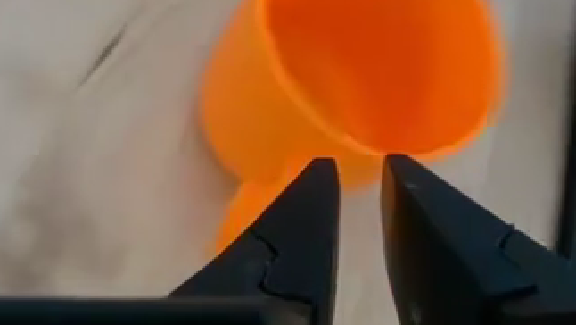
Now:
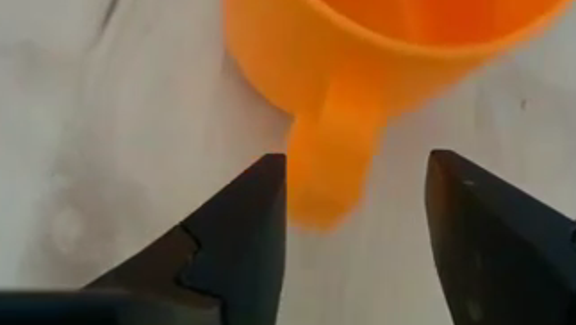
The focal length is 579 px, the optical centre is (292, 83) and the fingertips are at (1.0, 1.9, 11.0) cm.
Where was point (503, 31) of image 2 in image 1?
[419, 149]
